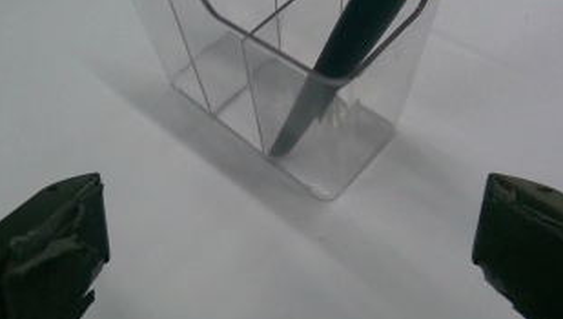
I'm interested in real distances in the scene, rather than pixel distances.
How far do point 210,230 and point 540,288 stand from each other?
0.142 m

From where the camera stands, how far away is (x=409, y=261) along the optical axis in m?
0.178

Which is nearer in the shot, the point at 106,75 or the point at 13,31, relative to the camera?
the point at 106,75

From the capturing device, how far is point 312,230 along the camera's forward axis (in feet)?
0.617

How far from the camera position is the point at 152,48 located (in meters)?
0.259

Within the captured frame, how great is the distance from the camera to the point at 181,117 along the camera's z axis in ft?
0.747

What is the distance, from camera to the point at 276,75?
138 mm

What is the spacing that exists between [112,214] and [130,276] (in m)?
0.036

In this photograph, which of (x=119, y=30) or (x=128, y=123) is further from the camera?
(x=119, y=30)

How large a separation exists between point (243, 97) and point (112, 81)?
11.8 centimetres

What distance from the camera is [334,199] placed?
19.4 cm

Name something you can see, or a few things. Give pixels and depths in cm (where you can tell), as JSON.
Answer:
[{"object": "clear plastic organizer", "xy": [259, 70]}, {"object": "makeup brush", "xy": [341, 50], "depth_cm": 14.8}]

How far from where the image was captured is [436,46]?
0.240m

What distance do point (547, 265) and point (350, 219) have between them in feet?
0.380

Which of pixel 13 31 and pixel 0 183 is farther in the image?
pixel 13 31

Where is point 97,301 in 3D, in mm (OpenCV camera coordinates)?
(-86, 67, 177)

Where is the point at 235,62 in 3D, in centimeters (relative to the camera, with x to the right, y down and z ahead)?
(-1.8, -3.7, 15.3)

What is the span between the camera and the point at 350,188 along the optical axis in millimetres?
197
